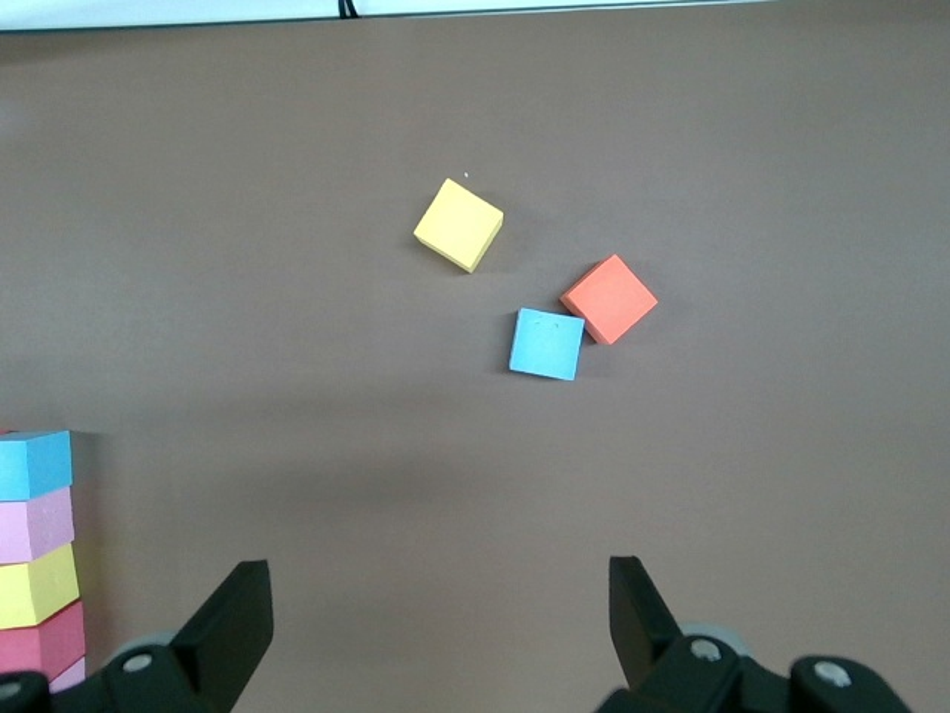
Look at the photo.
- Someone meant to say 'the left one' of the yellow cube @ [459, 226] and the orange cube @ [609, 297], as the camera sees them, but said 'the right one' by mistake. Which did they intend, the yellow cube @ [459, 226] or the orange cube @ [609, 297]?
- the yellow cube
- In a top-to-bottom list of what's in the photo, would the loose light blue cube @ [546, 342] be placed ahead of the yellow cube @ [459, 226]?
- no
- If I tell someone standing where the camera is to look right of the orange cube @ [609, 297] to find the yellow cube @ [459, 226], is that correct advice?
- no
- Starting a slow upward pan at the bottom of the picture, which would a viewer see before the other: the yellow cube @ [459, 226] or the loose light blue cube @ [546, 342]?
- the loose light blue cube
